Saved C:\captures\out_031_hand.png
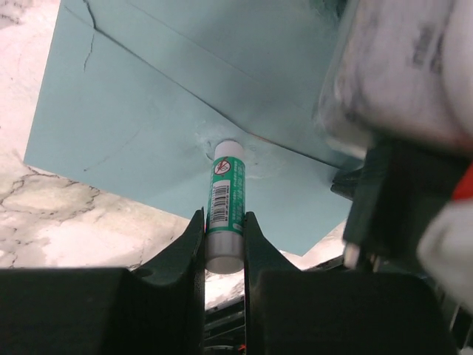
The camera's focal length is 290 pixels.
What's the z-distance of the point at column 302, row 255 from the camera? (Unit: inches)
10.4 inches.
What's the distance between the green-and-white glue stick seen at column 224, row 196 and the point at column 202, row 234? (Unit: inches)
1.3 inches.
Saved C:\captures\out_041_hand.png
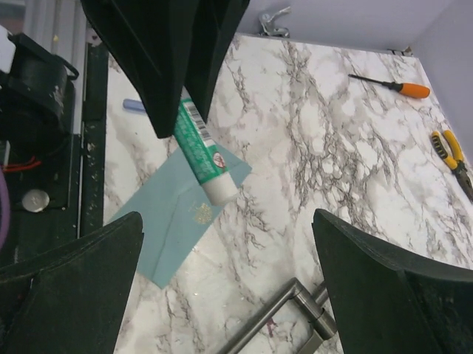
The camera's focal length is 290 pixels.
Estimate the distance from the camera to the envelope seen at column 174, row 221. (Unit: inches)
15.8 inches.
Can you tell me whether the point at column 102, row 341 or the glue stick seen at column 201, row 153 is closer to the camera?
The point at column 102, row 341.
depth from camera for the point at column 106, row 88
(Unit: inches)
18.1 inches.
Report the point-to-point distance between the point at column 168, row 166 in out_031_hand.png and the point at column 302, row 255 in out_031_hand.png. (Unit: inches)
5.9 inches.
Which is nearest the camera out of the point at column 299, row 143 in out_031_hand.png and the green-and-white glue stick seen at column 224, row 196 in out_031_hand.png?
The green-and-white glue stick seen at column 224, row 196 in out_031_hand.png.
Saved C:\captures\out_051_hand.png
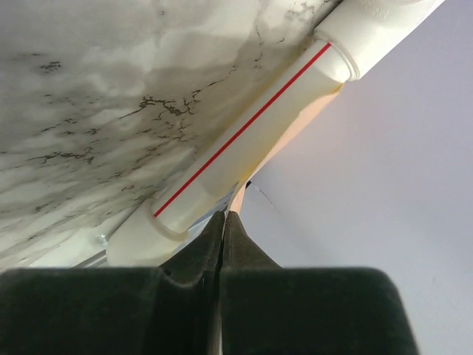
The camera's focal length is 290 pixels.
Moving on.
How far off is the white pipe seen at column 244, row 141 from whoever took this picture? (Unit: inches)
5.9 inches.
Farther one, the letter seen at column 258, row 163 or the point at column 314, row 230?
The point at column 314, row 230.
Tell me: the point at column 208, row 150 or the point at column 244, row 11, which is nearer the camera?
The point at column 244, row 11.
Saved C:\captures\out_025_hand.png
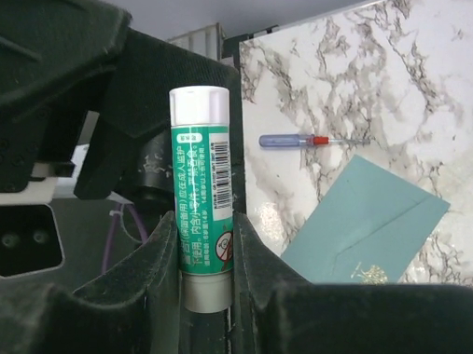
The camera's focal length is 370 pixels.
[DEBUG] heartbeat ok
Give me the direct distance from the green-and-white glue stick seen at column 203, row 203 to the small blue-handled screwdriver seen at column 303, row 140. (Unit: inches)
13.8 inches.
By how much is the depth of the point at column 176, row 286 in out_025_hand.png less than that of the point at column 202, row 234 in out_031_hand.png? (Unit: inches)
1.2 inches.
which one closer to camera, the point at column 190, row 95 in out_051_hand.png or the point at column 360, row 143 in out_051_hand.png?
The point at column 190, row 95 in out_051_hand.png.
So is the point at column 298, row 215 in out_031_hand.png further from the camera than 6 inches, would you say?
Yep.
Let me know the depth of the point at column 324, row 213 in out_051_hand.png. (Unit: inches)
12.2 inches.
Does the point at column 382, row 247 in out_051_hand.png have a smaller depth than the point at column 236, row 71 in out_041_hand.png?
Yep.
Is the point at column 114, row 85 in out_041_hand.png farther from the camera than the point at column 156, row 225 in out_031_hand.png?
Yep.
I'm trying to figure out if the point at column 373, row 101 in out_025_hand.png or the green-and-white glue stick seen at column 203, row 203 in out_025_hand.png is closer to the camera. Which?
The green-and-white glue stick seen at column 203, row 203 in out_025_hand.png.
